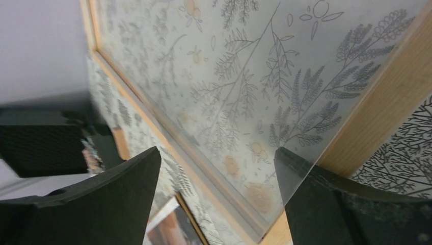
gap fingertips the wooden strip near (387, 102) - 97 mm
